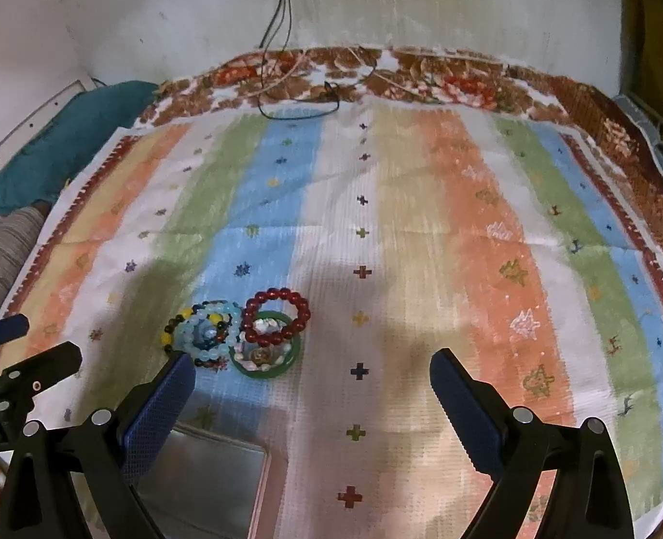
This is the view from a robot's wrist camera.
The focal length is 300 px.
* **more distant: the spot at pixel [358, 83] or the tray seen at [216, 480]:** spot at pixel [358, 83]
* **distance from camera to the spot at pixel [278, 393] (centimetres):** 25
* **point-to-point distance the spot at pixel [242, 322]–the spot at pixel [358, 83] (centimetres):** 66
* **real distance the tray seen at [216, 480] to the spot at pixel [463, 191] (centimetres):** 47
* **the spot at pixel [412, 107] camera depth (centimetres):** 58
* **further back: the spot at pixel [545, 160] or the spot at pixel [242, 322]:** spot at pixel [545, 160]
